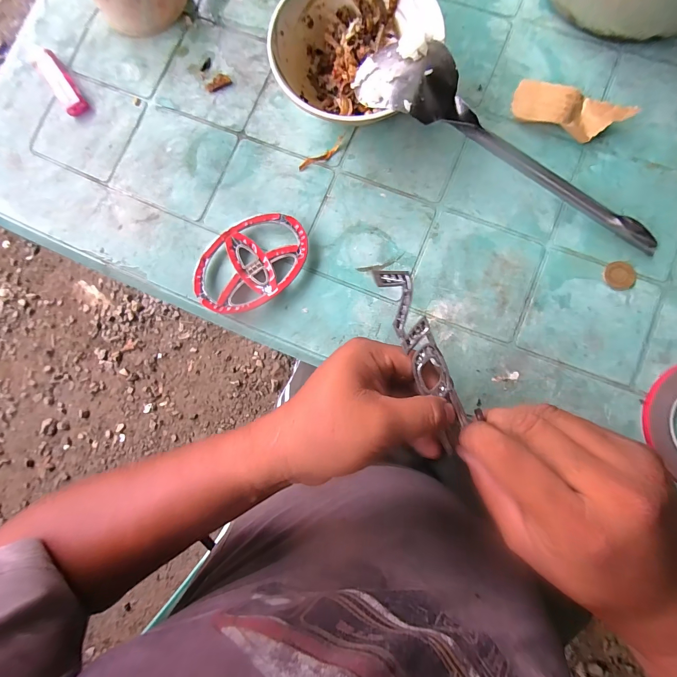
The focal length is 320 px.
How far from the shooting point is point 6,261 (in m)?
1.13

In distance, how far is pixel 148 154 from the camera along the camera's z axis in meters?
0.34

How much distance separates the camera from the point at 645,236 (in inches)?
11.39

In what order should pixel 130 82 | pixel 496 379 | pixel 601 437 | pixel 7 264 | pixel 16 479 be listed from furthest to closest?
pixel 7 264 → pixel 16 479 → pixel 130 82 → pixel 496 379 → pixel 601 437

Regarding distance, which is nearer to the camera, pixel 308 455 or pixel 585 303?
pixel 308 455

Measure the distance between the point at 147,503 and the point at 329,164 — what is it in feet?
1.08

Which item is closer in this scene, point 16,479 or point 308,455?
point 308,455

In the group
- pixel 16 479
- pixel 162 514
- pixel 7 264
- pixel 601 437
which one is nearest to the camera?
pixel 601 437

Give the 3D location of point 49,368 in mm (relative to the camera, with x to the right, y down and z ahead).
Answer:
(-920, 94, 1027)

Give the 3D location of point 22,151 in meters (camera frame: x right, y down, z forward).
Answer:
(-0.334, -0.198, 0.341)

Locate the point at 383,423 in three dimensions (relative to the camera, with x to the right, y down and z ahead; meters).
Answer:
(0.027, 0.050, 0.191)

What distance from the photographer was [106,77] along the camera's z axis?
34.8 centimetres

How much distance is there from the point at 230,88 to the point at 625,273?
0.43 m

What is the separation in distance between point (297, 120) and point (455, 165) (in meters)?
0.17

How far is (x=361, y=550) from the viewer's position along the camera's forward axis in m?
0.26

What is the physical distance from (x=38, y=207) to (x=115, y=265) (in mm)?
101

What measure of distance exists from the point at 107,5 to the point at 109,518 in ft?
1.58

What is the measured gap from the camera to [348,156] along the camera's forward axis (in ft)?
1.06

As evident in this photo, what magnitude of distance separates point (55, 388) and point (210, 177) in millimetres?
1073

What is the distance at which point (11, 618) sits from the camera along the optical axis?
0.18 metres

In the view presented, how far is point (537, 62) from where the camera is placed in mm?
321

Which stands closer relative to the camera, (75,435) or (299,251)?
(299,251)

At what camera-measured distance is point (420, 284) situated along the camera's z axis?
303 millimetres
